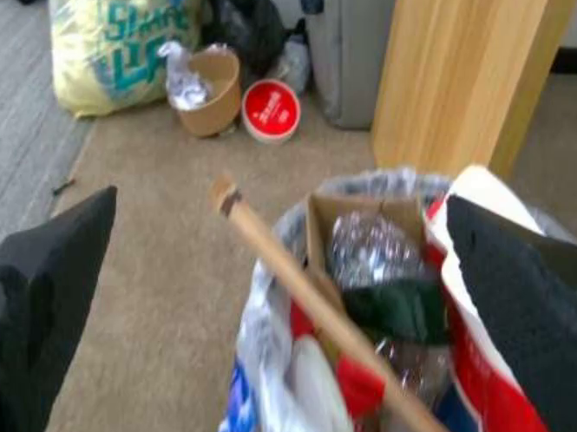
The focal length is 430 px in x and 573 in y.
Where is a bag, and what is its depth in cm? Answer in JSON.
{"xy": [114, 15], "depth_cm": 76.6}
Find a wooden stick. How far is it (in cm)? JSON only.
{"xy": [241, 216], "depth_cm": 27.0}
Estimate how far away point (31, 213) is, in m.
0.677
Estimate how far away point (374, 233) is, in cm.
26.9
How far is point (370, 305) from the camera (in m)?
0.266
